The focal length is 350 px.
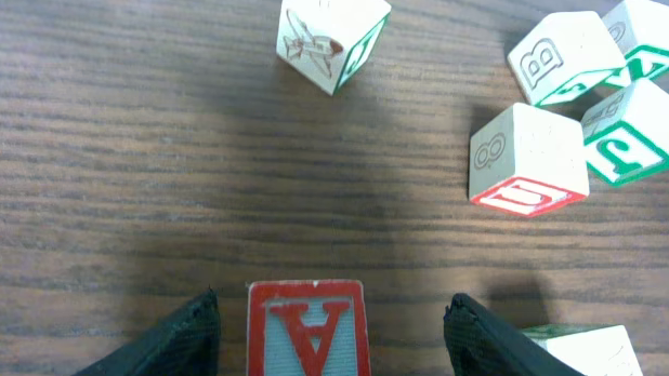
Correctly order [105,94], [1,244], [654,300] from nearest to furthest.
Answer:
[1,244]
[105,94]
[654,300]

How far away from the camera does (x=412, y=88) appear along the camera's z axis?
0.520 feet

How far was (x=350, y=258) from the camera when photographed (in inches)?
4.92

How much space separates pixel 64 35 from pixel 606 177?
23.7 cm

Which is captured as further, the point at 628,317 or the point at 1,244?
the point at 628,317

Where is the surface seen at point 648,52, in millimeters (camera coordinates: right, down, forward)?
(149, -65, 166)

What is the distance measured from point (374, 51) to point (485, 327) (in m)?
0.13

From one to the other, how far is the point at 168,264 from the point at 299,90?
3.22 inches

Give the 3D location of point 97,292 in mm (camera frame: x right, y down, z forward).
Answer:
(-70, 31, 104)

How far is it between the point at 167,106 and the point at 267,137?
38 millimetres

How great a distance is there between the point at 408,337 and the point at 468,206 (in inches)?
2.28

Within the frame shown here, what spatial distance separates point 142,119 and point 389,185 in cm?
9.4

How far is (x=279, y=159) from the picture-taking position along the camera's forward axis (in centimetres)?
13.2

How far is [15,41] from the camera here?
12.4 centimetres

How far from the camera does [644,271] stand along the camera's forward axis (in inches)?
6.10

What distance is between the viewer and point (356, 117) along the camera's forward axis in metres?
0.15

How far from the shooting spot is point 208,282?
11.2 cm

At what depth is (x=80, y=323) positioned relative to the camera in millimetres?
100

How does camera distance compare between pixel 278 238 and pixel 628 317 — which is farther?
pixel 628 317

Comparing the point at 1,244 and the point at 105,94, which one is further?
the point at 105,94

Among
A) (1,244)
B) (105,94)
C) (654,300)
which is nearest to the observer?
(1,244)

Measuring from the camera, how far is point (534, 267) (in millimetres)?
142

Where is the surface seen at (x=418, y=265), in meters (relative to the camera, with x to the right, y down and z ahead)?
(0.031, 0.029, 0.130)
